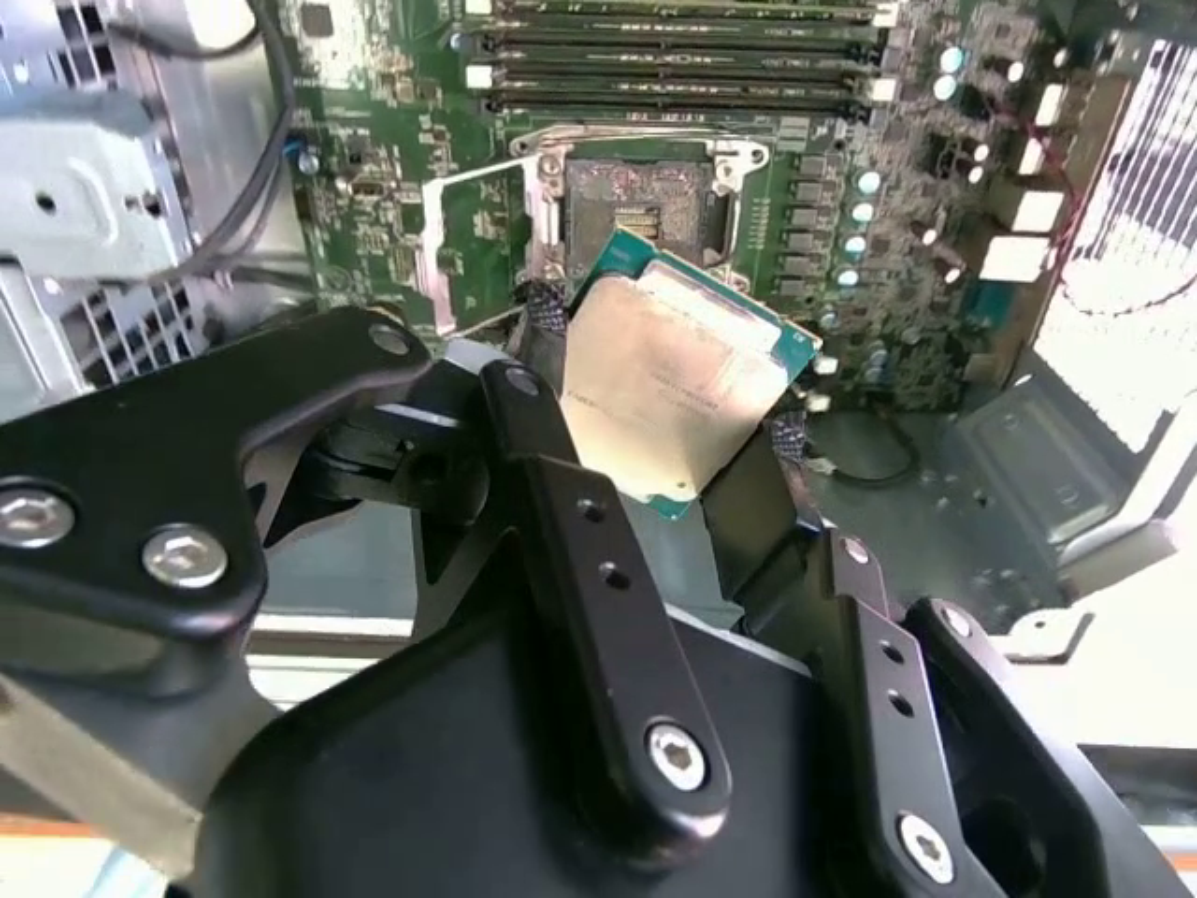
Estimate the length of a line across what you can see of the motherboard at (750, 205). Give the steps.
Real span ≈ 30.2 cm
Edges: (298, 205), (1065, 205)
Span in the image = 1065 − 298 = 767 px
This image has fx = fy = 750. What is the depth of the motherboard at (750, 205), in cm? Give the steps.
Depth = focal length × real span / span in the image = 750 × 30.2 / 767 = 29.5 cm
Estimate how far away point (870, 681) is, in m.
0.084
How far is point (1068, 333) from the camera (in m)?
0.279
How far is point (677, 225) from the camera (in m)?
0.309
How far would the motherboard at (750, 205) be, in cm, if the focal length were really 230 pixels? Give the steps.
Depth = focal length × real span / span in the image = 230 × 30.2 / 767 = 9.1 cm
